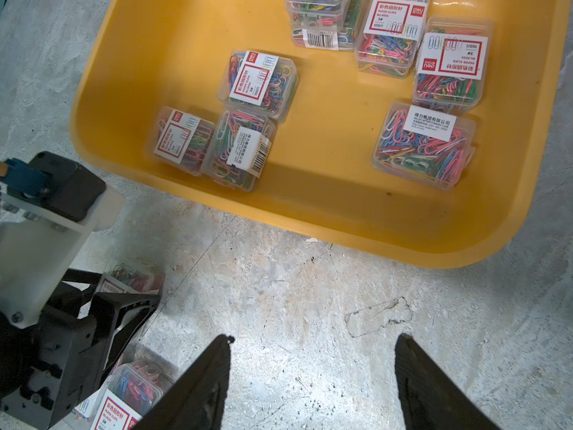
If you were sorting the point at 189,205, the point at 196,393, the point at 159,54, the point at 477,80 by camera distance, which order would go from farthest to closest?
1. the point at 159,54
2. the point at 189,205
3. the point at 477,80
4. the point at 196,393

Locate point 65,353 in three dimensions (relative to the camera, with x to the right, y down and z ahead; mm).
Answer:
(-133, 79, 161)

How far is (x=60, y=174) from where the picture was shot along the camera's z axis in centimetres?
16.2

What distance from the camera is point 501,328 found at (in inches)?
6.83

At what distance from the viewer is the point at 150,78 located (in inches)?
11.23

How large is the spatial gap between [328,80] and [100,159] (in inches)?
8.39

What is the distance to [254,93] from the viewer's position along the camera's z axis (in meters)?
0.232

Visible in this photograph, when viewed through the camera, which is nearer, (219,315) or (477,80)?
(477,80)

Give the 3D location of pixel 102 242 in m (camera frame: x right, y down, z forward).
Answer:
(-0.207, 0.028, 0.296)

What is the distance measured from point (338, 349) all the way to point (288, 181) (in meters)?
0.149

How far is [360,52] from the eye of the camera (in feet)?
0.694

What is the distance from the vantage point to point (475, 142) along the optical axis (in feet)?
0.618

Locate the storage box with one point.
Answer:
[368,230]

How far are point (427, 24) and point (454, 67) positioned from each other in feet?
0.154

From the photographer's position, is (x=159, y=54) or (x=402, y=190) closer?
(x=402, y=190)

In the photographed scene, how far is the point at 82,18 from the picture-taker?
35.1 cm

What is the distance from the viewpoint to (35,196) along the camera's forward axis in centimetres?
15.7

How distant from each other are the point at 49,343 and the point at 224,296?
0.117 metres
